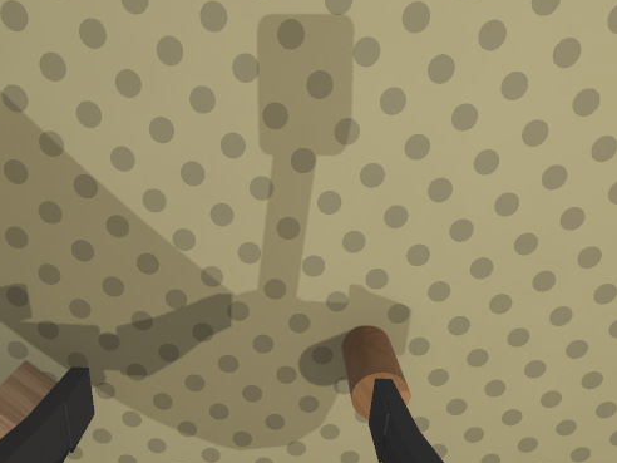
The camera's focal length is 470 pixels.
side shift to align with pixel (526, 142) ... Right 13 centimeters
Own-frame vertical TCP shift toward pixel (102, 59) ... Up
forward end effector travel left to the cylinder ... 7 centimeters
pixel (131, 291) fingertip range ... 13 centimeters
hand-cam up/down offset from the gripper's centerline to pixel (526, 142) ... Up 6 centimeters
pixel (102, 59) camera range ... 21 centimeters
